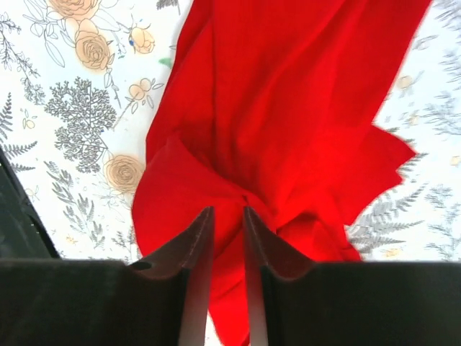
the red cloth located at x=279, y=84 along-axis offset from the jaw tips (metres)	0.082
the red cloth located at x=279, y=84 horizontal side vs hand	right
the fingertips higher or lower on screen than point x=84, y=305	higher
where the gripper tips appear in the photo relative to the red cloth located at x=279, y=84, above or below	below
